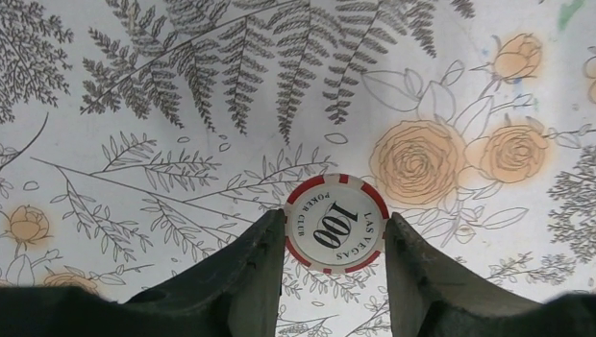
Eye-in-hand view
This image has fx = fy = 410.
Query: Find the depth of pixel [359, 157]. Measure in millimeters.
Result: 172 mm
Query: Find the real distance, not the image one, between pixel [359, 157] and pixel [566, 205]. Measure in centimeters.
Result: 9.6 cm
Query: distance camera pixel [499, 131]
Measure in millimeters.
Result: 163 mm
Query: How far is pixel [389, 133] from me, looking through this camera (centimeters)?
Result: 16.7 cm
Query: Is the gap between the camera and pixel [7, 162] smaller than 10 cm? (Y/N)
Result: N
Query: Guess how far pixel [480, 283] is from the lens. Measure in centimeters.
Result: 8.1 cm
